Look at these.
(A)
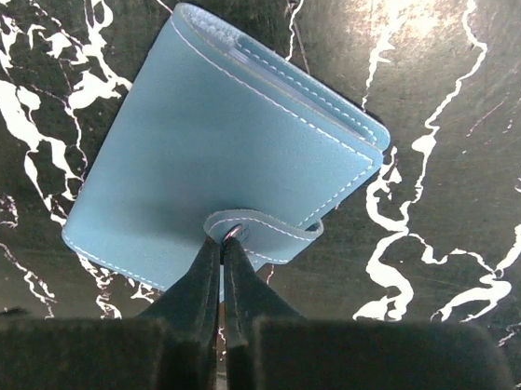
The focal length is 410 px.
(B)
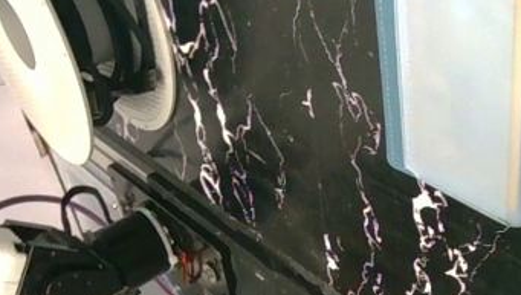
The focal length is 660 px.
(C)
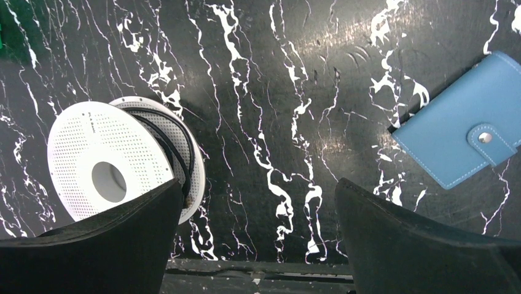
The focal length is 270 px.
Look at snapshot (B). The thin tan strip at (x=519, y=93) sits 22.0 centimeters from the camera.
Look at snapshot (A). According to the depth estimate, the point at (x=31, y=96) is 13.2 centimeters from the camera.
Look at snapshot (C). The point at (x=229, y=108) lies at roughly 31.9 centimeters from the camera.
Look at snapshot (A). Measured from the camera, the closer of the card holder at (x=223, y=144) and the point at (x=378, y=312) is the card holder at (x=223, y=144).
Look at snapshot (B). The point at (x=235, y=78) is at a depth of 39.9 centimeters.
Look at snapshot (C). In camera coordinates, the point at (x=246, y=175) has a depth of 33.8 centimeters.
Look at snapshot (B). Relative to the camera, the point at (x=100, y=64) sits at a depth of 49.3 centimeters.
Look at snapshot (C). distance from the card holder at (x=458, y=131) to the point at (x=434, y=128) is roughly 1.9 centimeters
